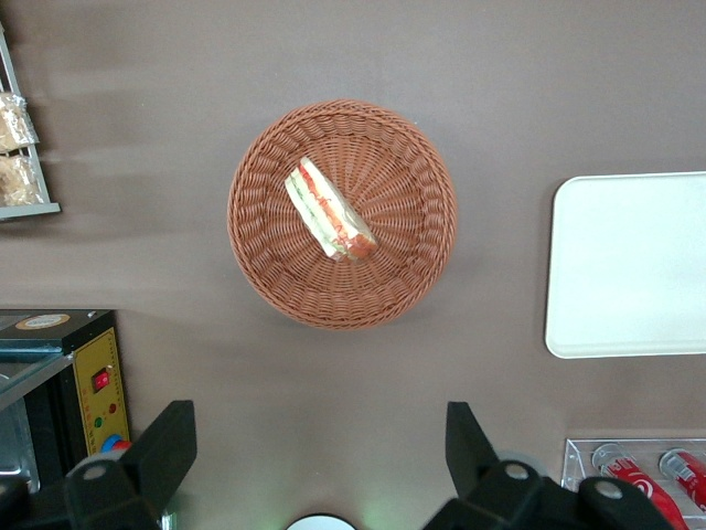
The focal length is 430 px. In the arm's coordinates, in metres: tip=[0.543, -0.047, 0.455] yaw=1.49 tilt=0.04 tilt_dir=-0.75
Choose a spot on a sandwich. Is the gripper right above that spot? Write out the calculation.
Sandwich: at (328, 210)
Going straight down, the gripper lands at: (351, 258)
Error right in the picture ≈ -0.026 m
Error up in the picture ≈ 0.054 m
Picture right, in the arm's axes = (cos(yaw), sin(yaw)) = (cos(1.49), sin(1.49)) = (0.081, 0.997)
Picture up, in the arm's axes = (-sin(yaw), cos(yaw)) = (-0.997, 0.081)
Move = error right × picture right + error up × picture up = -0.026 × (0.081, 0.997) + 0.054 × (-0.997, 0.081) = (-0.056, -0.022) m
New position = tip + move = (0.543, -0.047) + (-0.056, -0.022) = (0.487, -0.069) m
Length of the move = √((-0.056)² + (-0.022)²) = 0.060 m
Lined up (within 0.02 m)? 0.060 ≥ 0.02, so no
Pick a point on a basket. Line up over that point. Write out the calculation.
Basket: at (265, 271)
Going straight down, the gripper lands at: (351, 258)
Error right in the picture ≈ -0.121 m
Error up in the picture ≈ -0.032 m
Picture right, in the arm's axes = (cos(yaw), sin(yaw)) = (cos(1.49), sin(1.49)) = (0.081, 0.997)
Picture up, in the arm's axes = (-sin(yaw), cos(yaw)) = (-0.997, 0.081)
Move = error right × picture right + error up × picture up = -0.121 × (0.081, 0.997) + (-0.032) × (-0.997, 0.081) = (0.022, -0.123) m
New position = tip + move = (0.543, -0.047) + (0.022, -0.123) = (0.565, -0.170) m
Length of the move = √(0.022² + (-0.123)²) = 0.125 m
Already lined up (within 0.02 m)? 0.125 ≥ 0.02, so no
